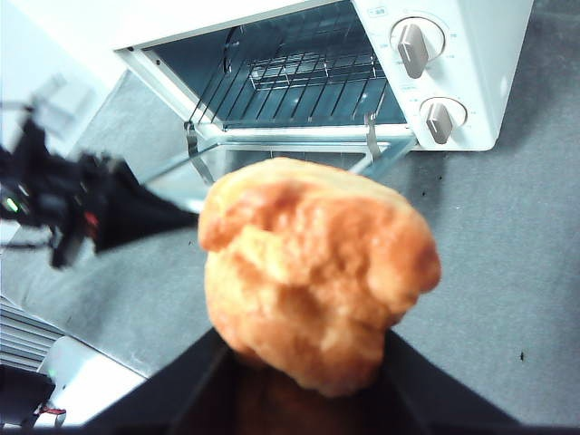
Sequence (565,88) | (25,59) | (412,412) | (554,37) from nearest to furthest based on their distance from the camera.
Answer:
(412,412), (565,88), (554,37), (25,59)

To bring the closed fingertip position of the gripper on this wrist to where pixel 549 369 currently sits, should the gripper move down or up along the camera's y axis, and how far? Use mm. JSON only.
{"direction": "down", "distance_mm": 75}

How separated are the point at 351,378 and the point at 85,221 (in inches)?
14.10

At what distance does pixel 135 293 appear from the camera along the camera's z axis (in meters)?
0.533

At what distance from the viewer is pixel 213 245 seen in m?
0.085

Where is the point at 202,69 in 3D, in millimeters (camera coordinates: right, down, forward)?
(-114, -177, 495)

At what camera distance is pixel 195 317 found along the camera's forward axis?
462 mm

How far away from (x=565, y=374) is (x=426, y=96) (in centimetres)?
22.0

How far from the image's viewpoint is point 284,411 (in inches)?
3.23

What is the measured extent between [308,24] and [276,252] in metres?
0.513

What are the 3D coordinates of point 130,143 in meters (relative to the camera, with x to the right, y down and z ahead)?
(-0.303, -0.132, 0.744)

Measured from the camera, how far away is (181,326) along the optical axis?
46.5 cm

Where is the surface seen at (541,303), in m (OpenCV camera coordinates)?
(0.179, 0.064, 0.302)

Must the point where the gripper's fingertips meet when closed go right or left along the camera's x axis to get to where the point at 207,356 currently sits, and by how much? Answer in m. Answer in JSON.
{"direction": "left", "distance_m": 0.020}

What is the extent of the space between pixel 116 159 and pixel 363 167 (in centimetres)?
24.2

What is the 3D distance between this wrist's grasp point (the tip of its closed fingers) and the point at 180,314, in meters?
0.386

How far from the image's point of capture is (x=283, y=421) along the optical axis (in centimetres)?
8.2

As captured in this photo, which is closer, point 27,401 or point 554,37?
point 554,37

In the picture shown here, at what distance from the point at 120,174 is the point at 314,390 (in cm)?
35.7

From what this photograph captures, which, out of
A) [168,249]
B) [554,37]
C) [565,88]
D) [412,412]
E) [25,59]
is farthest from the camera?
[25,59]

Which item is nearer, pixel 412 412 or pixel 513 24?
pixel 412 412

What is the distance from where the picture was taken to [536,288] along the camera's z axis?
1.010 feet

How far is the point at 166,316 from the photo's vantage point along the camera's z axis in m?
0.485

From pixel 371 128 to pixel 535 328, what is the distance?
8.50 inches

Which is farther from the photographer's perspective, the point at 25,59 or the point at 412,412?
the point at 25,59

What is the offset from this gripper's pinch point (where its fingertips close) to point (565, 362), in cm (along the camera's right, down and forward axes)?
(18.1, 7.0, 15.4)

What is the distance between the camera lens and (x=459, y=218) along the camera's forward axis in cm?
36.4
